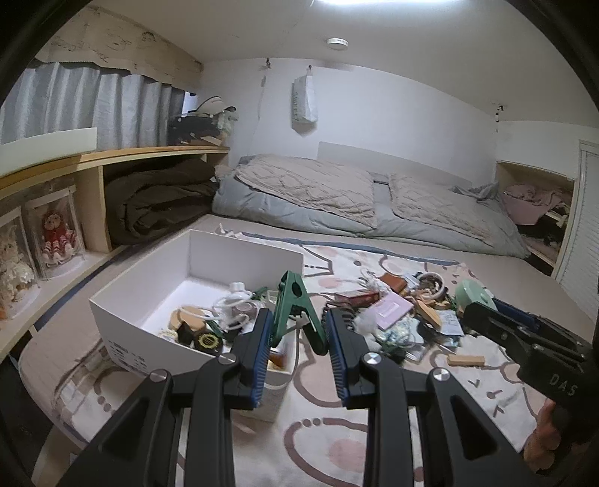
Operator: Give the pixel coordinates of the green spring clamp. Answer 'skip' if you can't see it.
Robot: x=294, y=305
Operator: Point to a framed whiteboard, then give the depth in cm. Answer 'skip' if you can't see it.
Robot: skip
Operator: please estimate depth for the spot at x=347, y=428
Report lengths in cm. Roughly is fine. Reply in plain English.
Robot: From the lens, the spot at x=347, y=428 is about 23 cm away.
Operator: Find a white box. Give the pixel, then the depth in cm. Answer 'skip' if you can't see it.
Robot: x=150, y=277, 34 cm
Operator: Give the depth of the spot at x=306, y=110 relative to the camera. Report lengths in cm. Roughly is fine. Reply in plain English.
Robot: The z-distance from the camera to the spot at x=306, y=110 is 110 cm.
